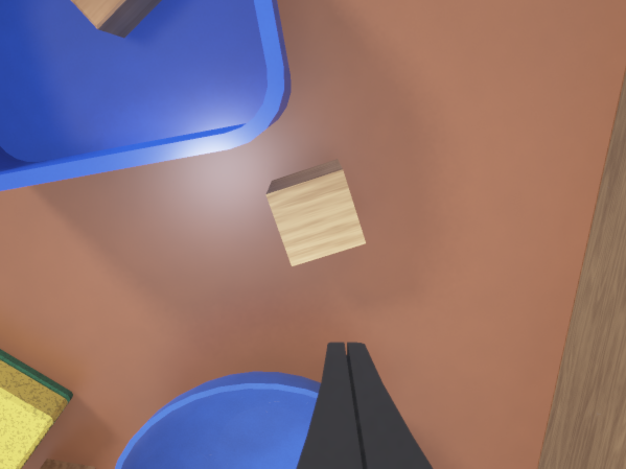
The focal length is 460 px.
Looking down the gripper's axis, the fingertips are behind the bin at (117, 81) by thirteen centimetres.
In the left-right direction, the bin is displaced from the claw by ten centimetres left.
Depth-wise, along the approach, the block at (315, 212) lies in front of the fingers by ten centimetres.
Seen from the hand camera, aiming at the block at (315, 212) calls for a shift up.
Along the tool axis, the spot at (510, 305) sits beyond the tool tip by fourteen centimetres.
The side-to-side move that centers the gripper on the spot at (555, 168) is twelve centimetres right.
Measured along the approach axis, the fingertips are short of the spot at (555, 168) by fourteen centimetres.
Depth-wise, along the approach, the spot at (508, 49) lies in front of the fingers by fourteen centimetres.
